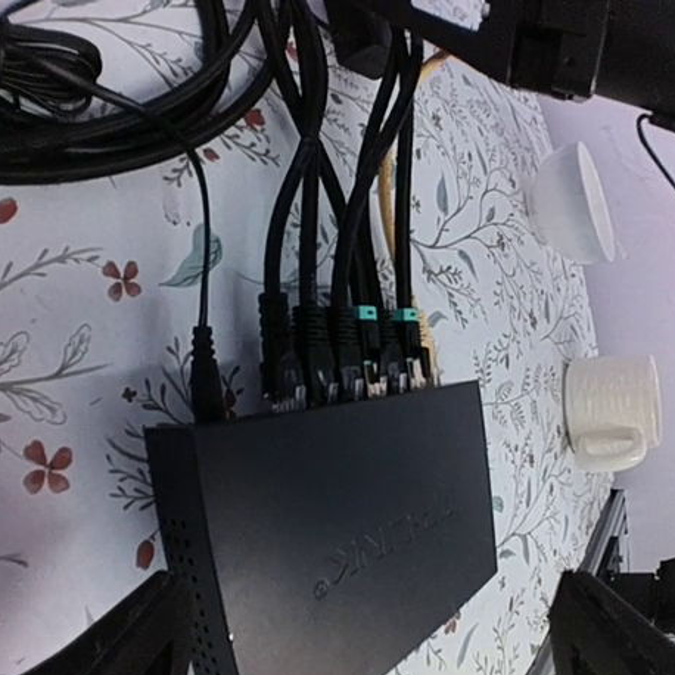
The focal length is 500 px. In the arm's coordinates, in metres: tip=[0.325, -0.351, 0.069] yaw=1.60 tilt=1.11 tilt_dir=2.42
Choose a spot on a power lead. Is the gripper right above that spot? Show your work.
Power lead: at (204, 378)
Where the gripper would land: (242, 575)
Error right in the picture ~ -0.008 m
Error up in the picture ~ 0.051 m
Picture right, in the arm's axes = (cos(yaw), sin(yaw)) = (cos(1.60), sin(1.60)) = (-0.029, 1.000)
Picture up, in the arm's axes = (-sin(yaw), cos(yaw)) = (-1.000, -0.029)
Move = error right * picture right + error up * picture up = -0.008 * (-0.029, 1.000) + 0.051 * (-1.000, -0.029) = (-0.051, -0.009) m
New position = tip + move = (0.325, -0.351) + (-0.051, -0.009) = (0.274, -0.360) m
Length of the move = sqrt((-0.051)**2 + (-0.009)**2) = 0.052 m
Lined up (within 0.02 m)? 0.052 >= 0.02, so no
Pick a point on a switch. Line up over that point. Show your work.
Switch: at (330, 546)
Where the gripper would land: (242, 575)
Error right in the picture ~ 0.033 m
Error up in the picture ~ 0.005 m
Picture right, in the arm's axes = (cos(yaw), sin(yaw)) = (cos(1.60), sin(1.60)) = (-0.029, 1.000)
Picture up, in the arm's axes = (-sin(yaw), cos(yaw)) = (-1.000, -0.029)
Move = error right * picture right + error up * picture up = 0.033 * (-0.029, 1.000) + 0.005 * (-1.000, -0.029) = (-0.006, 0.033) m
New position = tip + move = (0.325, -0.351) + (-0.006, 0.033) = (0.319, -0.318) m
Length of the move = sqrt((-0.006)**2 + 0.033**2) = 0.034 m
Lined up to begin with (within 0.02 m)? 0.034 >= 0.02, so no
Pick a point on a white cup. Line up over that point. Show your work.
White cup: at (612, 413)
Where the gripper would land: (242, 575)
Error right in the picture ~ 0.377 m
Error up in the picture ~ 0.078 m
Picture right, in the arm's axes = (cos(yaw), sin(yaw)) = (cos(1.60), sin(1.60)) = (-0.029, 1.000)
Picture up, in the arm's axes = (-sin(yaw), cos(yaw)) = (-1.000, -0.029)
Move = error right * picture right + error up * picture up = 0.377 * (-0.029, 1.000) + 0.078 * (-1.000, -0.029) = (-0.089, 0.375) m
New position = tip + move = (0.325, -0.351) + (-0.089, 0.375) = (0.236, 0.024) m
Length of the move = sqrt((-0.089)**2 + 0.375**2) = 0.385 m
Lined up to begin with (within 0.02 m)? 0.385 >= 0.02, so no
